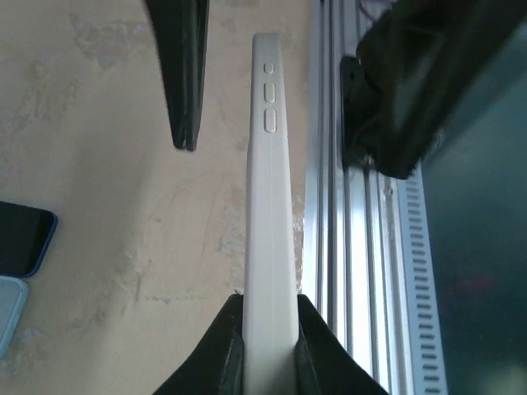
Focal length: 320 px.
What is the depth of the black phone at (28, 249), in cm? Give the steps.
Physical size ≈ 7.3 cm
Endpoints: (28, 206), (28, 276)
Size in the image = 276 − 206 = 70 px
Distance from the camera = focal length × physical size / size in the image = 320 × 7.3 / 70 = 33.4 cm
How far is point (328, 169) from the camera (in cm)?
43.5
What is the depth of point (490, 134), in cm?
51.5
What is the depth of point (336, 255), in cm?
39.2
